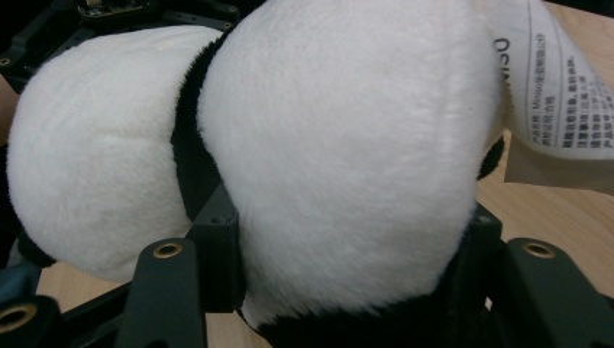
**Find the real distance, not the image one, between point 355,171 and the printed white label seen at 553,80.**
about 4.6 cm

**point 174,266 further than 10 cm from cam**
no

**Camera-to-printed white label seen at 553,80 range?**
about 6.5 cm

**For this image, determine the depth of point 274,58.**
about 7.0 cm

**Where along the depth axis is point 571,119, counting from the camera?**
about 6.7 cm

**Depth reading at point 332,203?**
about 6.7 cm

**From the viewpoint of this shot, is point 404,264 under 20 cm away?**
yes

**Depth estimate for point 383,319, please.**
about 7.5 cm

